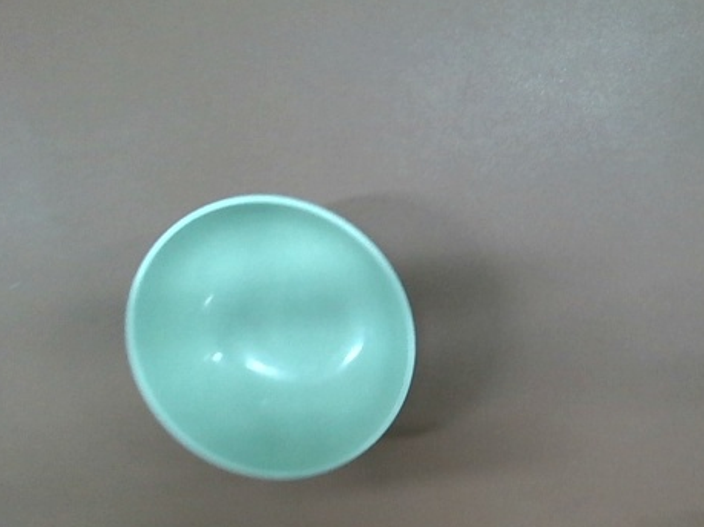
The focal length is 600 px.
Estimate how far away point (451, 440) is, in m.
0.340
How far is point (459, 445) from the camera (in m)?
0.341
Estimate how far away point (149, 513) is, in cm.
36.2
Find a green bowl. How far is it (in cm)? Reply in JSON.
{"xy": [269, 328], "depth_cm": 32.6}
